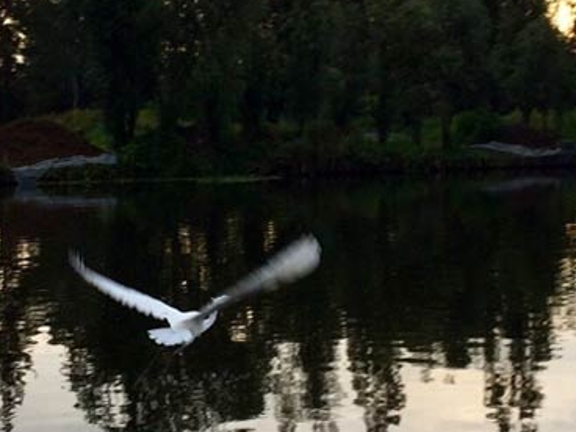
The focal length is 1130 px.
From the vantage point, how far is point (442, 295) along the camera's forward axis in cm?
2246

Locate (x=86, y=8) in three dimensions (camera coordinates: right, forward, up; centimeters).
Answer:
(-1374, 7616, 1419)

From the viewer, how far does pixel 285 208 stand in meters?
47.6

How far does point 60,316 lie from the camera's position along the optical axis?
20.6m

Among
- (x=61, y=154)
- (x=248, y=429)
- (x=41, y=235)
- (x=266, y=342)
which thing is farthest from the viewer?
(x=61, y=154)

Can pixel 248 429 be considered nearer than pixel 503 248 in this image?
Yes

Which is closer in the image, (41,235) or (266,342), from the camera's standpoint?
(266,342)

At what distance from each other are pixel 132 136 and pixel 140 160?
4893 millimetres

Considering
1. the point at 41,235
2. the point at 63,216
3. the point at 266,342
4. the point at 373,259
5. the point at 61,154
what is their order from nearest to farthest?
1. the point at 266,342
2. the point at 373,259
3. the point at 41,235
4. the point at 63,216
5. the point at 61,154

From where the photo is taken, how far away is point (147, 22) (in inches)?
2967

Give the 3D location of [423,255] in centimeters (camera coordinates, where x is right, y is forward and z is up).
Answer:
(347, 2939, -102)

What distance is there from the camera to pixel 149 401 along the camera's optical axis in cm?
1449

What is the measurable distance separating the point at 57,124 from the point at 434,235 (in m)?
47.0

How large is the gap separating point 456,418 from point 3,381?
20.8 feet

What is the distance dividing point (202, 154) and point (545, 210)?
37.0 meters

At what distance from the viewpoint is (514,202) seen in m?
49.3

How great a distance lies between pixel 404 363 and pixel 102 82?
6442cm

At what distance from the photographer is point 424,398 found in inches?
565

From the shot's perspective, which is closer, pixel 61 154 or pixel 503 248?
pixel 503 248

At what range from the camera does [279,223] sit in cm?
4019

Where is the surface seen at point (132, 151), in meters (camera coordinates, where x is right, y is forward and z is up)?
(-10.33, 74.38, 4.31)

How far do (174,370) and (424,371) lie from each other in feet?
11.6

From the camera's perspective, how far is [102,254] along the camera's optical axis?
30.6 meters
